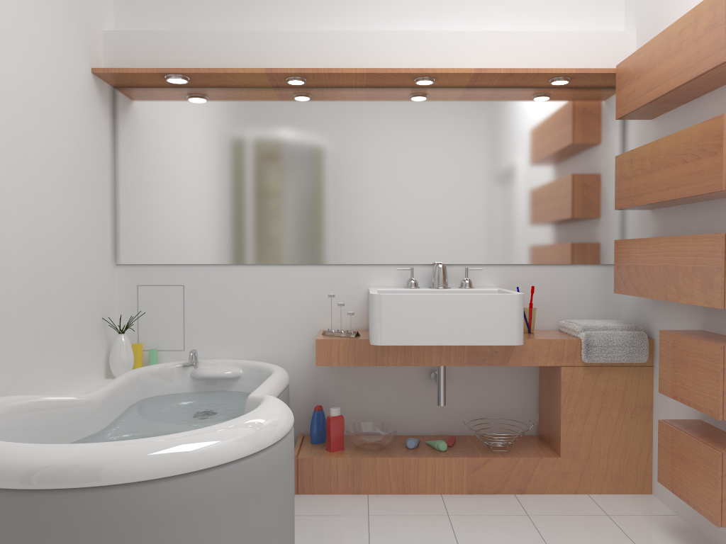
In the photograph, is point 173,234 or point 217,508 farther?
point 173,234

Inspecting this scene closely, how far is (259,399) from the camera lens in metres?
2.09

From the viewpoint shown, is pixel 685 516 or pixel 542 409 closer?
pixel 685 516

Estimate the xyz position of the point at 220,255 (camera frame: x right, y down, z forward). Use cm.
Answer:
(-72, -8, 317)

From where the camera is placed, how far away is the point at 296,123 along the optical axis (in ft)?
10.4

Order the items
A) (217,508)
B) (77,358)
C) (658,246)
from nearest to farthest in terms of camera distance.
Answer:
(217,508) < (658,246) < (77,358)

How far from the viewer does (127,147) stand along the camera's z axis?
3159mm

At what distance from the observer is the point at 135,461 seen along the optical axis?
1399mm

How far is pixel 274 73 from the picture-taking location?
9.51ft

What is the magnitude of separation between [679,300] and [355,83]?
175cm

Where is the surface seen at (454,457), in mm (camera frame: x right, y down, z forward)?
(417, 841, 2853)

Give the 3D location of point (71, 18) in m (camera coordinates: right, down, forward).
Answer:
(-1.25, -1.09, 2.69)

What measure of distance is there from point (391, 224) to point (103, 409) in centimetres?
157

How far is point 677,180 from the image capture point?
2.30 meters

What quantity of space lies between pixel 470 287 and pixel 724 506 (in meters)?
1.40

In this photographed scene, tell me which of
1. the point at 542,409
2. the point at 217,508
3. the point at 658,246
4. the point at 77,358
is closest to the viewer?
the point at 217,508

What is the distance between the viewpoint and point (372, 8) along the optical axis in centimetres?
315

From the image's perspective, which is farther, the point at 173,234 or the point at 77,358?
the point at 173,234

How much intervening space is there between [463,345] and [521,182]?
1.00 metres

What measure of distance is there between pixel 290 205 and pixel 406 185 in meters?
0.59

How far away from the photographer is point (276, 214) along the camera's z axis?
3168 mm

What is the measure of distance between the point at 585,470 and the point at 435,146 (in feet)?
5.55

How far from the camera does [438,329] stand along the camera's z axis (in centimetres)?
264
